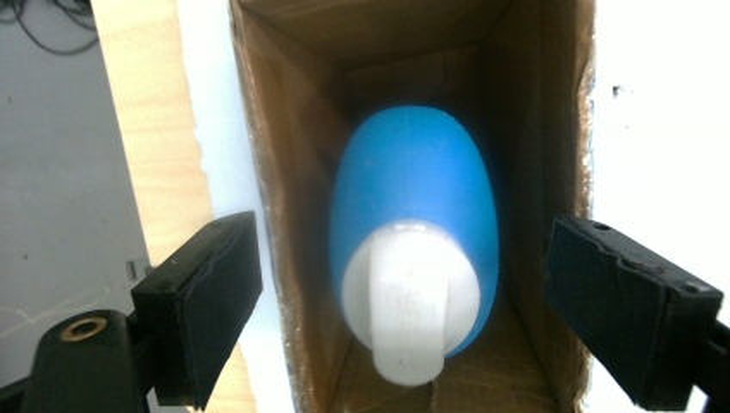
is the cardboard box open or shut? open at the top
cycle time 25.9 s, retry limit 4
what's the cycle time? 25.9 s
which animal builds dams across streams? the beaver
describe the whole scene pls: Looking down into a brown cardboard box holding a blue bottle with a white top. Black gripper fingers are on either side, and there's a light wood surface and a grey floor with some dark cables at the left.
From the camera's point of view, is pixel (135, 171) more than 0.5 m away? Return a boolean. False
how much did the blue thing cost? Can't tell its price from a photo.
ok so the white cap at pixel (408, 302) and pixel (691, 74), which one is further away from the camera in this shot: Pixel (691, 74).
